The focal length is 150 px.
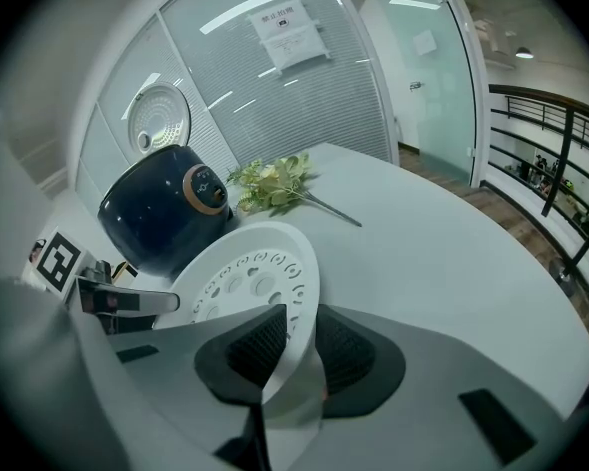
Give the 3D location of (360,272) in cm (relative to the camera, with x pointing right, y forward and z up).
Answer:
(6.5, 14.0, -3.7)

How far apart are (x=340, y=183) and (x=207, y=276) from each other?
290 mm

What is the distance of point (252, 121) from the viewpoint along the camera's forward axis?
32.00 inches

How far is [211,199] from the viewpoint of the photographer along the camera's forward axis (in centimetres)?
26.6

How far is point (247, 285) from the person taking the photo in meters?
0.170

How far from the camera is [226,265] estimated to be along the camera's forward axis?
209 mm

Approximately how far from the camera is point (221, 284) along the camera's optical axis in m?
0.189

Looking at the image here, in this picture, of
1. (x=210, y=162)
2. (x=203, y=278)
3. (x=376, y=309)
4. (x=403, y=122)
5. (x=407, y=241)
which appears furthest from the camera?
(x=403, y=122)

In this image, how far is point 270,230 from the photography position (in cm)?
17.8

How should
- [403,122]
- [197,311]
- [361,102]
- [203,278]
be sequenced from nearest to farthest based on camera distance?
[197,311] < [203,278] < [361,102] < [403,122]

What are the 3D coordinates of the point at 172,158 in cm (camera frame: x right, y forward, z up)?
(-21.8, 20.7, 13.6)

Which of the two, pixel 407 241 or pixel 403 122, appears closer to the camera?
pixel 407 241

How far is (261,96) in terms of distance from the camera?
0.708m

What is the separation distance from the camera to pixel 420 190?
17.6cm

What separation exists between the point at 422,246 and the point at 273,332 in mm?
156

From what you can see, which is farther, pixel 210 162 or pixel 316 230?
pixel 210 162

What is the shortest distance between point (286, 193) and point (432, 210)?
0.228 meters

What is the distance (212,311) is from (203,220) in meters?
0.169

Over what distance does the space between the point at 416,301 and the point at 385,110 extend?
1.124 meters

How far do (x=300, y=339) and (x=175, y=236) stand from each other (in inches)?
10.21

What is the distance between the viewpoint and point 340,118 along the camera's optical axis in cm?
77.2

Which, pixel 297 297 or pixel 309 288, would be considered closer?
pixel 309 288

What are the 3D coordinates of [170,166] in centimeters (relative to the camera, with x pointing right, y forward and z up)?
(-21.6, 20.4, 11.8)
